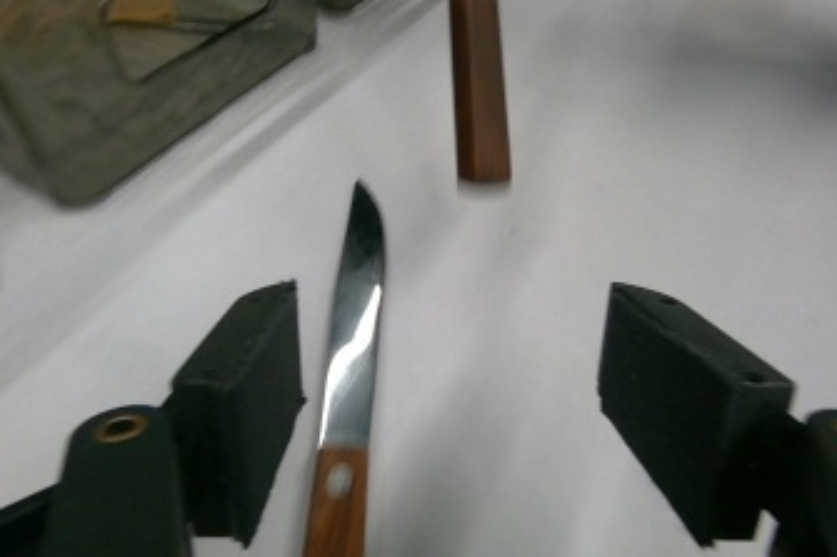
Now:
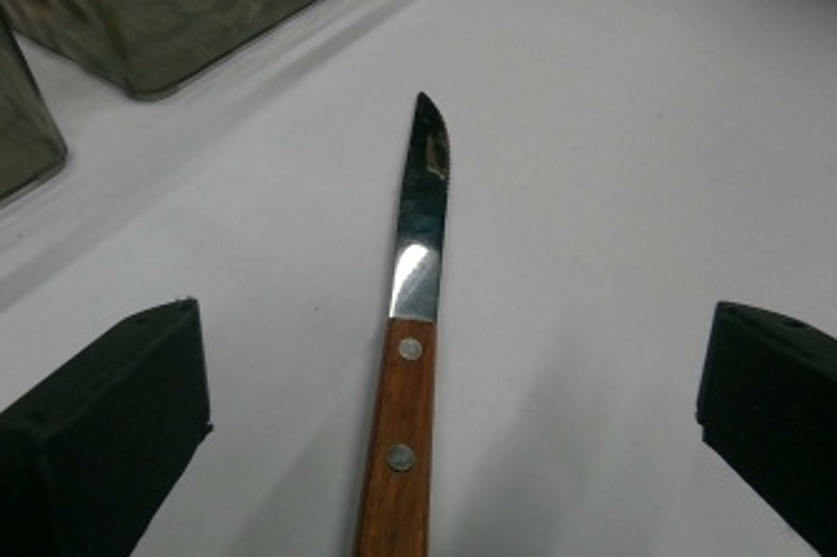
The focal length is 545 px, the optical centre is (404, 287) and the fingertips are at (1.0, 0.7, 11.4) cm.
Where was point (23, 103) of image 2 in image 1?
out of view
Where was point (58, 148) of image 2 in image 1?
out of view
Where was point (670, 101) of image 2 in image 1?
[607, 170]
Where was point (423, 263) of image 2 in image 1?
[353, 366]
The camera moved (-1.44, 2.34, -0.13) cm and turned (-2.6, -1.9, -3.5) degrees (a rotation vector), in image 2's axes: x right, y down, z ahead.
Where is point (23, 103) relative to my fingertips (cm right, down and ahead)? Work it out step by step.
Match in image 1: out of view, so can't triangulate
Estimated depth ~ 14.9 cm
Right of the camera ~ -10.6 cm
Down from the camera ~ -5.1 cm
From the fingertips = (right, down, depth) - fingertips = (-10.6, -5.1, 14.9) - (1.0, 0.7, 11.4) = (-11.6, -5.8, 3.5) cm
Between the fingers? no
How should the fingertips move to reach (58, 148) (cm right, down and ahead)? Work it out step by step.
Match in image 1: out of view, so can't triangulate
Estimated depth ~ 16.5 cm
Right of the camera = (x - centre x) * depth / focal length = (58 - 404) * 16.5 / 545 = -10.5 cm
Down from the camera = (y - centre y) * depth / focal length = (148 - 287) * 16.5 / 545 = -4.2 cm
From the fingertips = (right, down, depth) - fingertips = (-10.5, -4.2, 16.5) - (1.0, 0.7, 11.4) = (-11.5, -4.9, 5.1) cm
Between the fingers? no
